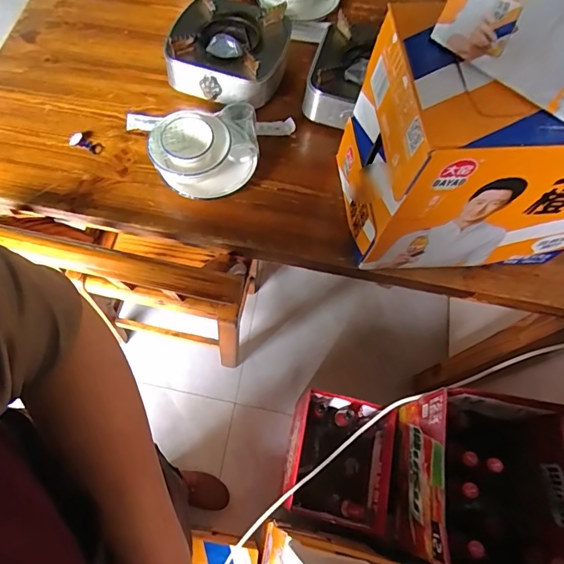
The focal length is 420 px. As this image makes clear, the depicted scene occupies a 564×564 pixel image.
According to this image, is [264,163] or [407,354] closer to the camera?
[264,163]

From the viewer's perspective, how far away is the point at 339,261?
64.3cm

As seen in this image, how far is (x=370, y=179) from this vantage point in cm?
58.5

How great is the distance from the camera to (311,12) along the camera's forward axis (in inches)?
32.51

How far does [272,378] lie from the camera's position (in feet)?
4.24

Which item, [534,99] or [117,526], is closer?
[117,526]

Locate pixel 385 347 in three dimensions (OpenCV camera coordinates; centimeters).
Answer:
(33.4, 22.1, 144.8)

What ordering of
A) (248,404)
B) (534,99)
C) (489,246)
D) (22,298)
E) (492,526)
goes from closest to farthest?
1. (22,298)
2. (534,99)
3. (489,246)
4. (492,526)
5. (248,404)

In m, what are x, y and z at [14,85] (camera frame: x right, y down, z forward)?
(-0.468, -0.341, 0.705)

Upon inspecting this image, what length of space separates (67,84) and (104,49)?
104 mm

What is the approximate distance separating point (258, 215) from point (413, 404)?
539mm

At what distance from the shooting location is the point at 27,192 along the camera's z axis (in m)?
0.63

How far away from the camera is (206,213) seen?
64.6cm

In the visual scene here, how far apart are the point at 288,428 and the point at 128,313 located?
1.858 feet

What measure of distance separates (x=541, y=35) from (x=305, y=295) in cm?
101.8

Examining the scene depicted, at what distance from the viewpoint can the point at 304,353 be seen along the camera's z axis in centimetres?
130.4

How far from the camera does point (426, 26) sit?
0.48 m

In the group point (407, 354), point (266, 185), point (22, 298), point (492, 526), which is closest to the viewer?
point (22, 298)

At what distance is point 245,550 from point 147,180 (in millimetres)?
786

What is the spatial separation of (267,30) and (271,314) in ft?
2.68

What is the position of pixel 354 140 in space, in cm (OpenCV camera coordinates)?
(10.1, -20.6, 65.3)

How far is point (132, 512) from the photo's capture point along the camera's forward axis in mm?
268

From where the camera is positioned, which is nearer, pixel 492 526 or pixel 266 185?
pixel 266 185
